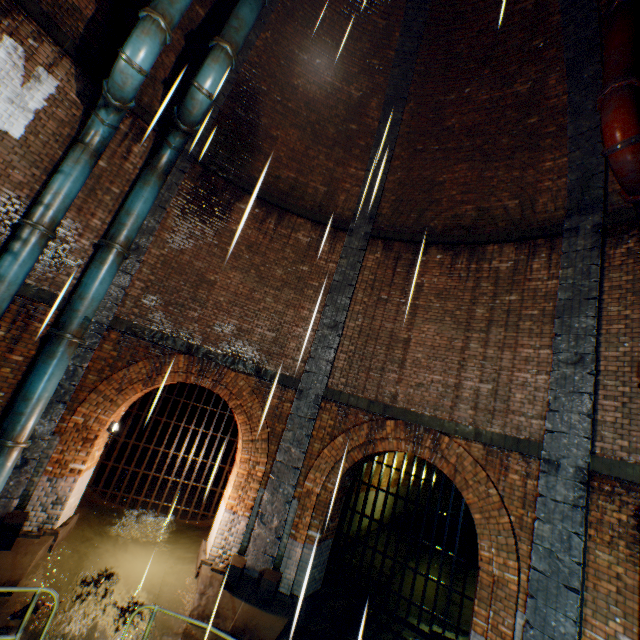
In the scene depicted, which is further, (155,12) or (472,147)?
(472,147)

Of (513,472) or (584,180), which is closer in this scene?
(513,472)

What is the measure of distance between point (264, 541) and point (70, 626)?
352 centimetres

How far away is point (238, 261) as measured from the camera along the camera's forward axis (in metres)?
9.12

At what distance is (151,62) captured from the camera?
5988 millimetres

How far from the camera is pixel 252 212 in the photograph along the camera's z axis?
952 centimetres

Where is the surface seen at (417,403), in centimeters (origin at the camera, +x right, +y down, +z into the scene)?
(236, 202, 775)

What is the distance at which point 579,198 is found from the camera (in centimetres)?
725

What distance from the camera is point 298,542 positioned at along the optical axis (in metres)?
7.33

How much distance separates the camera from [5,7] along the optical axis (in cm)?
591

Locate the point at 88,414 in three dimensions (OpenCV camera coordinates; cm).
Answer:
(-511, 208, 706)

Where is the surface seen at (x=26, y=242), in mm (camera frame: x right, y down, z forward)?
(-5582, -1474, 6086)

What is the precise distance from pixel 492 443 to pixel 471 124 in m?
8.73

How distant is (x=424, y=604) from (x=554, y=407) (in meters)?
8.18

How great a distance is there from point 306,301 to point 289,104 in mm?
6209

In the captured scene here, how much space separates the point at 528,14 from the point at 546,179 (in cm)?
428

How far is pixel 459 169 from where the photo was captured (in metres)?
9.44

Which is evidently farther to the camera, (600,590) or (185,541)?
(185,541)

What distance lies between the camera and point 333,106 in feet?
33.3

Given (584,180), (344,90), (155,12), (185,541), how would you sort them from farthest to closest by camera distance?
(344,90) > (185,541) > (584,180) > (155,12)

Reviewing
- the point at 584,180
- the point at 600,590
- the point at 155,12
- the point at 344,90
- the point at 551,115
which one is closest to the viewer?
the point at 600,590

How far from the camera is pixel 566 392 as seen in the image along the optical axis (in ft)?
19.7

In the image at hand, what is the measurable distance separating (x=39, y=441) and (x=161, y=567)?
160 inches
